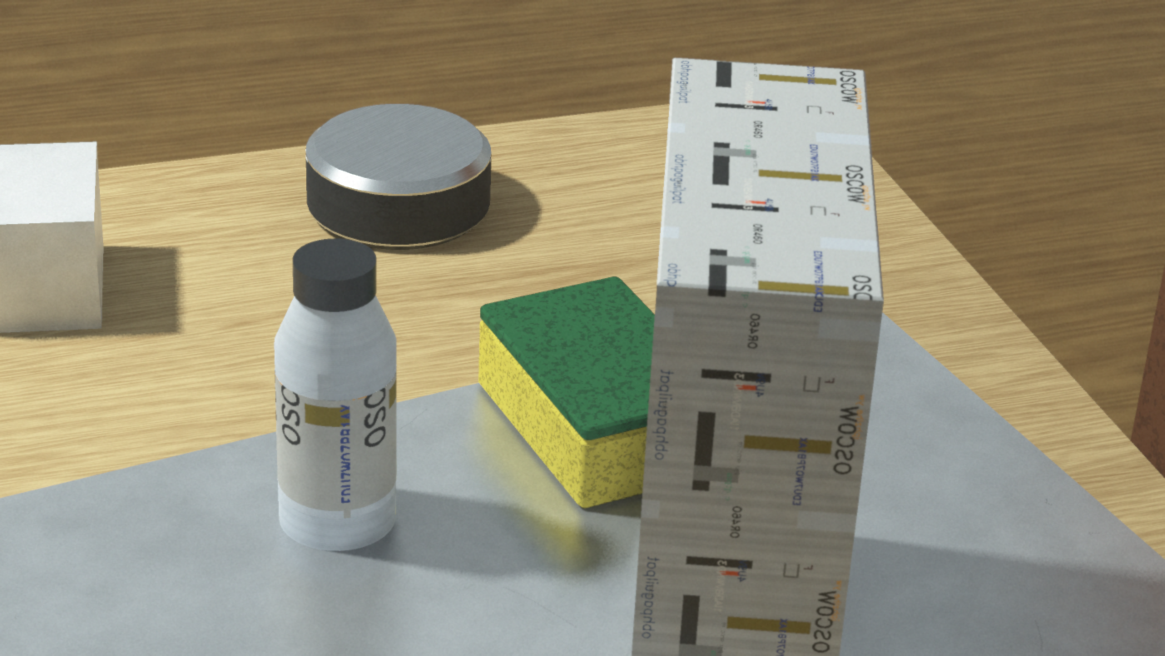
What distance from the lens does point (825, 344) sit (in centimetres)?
71.9

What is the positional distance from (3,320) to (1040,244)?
203.3 centimetres

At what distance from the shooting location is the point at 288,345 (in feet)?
2.89

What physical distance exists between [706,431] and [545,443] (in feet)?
0.76

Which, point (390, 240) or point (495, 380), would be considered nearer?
point (495, 380)

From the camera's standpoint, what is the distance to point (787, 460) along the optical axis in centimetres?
74.1

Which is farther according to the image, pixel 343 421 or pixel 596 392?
pixel 596 392

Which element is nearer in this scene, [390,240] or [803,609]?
[803,609]

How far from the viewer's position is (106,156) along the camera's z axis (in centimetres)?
299.5

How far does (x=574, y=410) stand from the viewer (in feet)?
3.07

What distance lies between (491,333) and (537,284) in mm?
101

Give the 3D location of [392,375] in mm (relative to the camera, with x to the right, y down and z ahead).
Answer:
(-69, 17, 896)

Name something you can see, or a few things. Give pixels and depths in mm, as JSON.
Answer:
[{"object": "can", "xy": [398, 176], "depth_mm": 1098}, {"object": "box", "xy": [759, 362], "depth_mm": 723}]

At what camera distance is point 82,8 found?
3.35m

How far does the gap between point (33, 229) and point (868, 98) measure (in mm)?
2300

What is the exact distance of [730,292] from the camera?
2.334ft

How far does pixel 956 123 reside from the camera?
3.17 metres

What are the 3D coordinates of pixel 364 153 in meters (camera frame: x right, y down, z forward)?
(-0.099, -0.079, 1.115)
